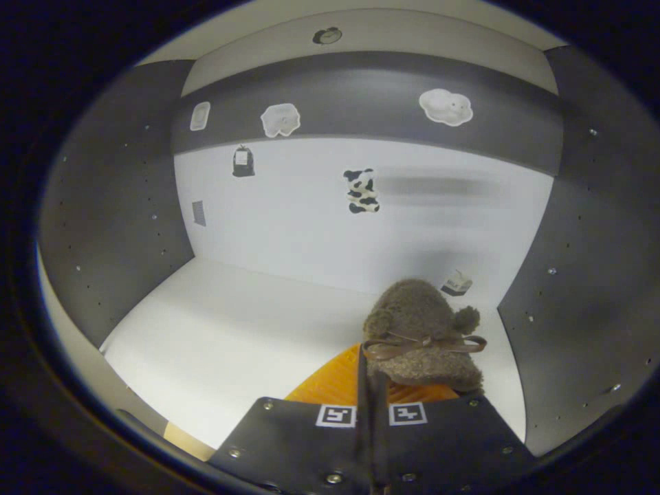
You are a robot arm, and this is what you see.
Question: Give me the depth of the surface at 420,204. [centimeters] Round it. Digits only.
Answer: 20

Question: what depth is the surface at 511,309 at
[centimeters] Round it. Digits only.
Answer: 18

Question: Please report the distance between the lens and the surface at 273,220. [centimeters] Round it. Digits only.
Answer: 26

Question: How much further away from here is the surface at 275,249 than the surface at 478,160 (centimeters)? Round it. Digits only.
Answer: 13

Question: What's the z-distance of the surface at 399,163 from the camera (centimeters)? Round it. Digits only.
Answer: 18

